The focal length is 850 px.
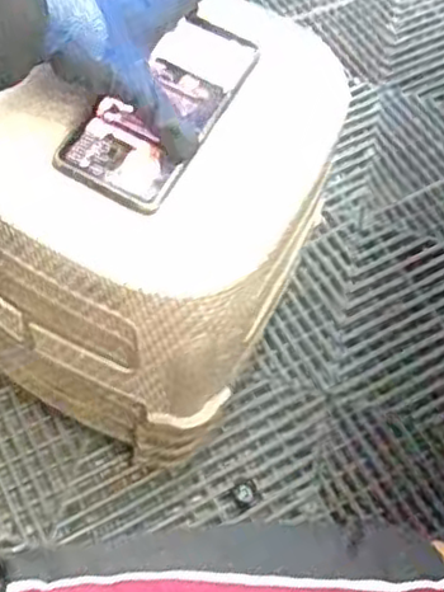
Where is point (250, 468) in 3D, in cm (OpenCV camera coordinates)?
(2.3, 14.6, 76.9)

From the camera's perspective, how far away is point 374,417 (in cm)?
80.4

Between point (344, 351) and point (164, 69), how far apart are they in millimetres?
359

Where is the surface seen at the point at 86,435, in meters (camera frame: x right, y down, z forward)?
(-0.118, 0.119, 0.752)

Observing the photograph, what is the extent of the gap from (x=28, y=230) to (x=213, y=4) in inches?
8.82

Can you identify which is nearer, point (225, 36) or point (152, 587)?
point (152, 587)

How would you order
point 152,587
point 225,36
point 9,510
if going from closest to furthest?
point 152,587 < point 225,36 < point 9,510

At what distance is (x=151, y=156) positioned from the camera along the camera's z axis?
1.812ft

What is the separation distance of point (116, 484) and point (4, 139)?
1.088 feet

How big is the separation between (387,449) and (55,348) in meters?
0.324

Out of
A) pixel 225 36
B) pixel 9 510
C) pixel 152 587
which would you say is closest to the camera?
pixel 152 587

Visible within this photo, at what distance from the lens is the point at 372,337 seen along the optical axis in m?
0.839

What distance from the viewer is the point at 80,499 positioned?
74.1 centimetres

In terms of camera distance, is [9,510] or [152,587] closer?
[152,587]

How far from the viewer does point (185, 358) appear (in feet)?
1.932

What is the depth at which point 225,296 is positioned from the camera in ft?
1.769

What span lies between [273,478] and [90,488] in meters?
0.157

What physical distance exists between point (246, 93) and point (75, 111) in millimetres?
120

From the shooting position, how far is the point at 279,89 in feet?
1.941

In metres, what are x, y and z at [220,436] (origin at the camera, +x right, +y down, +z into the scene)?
(-0.003, 0.121, 0.776)

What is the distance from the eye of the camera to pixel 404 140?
0.950 metres

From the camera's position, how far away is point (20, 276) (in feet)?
1.891
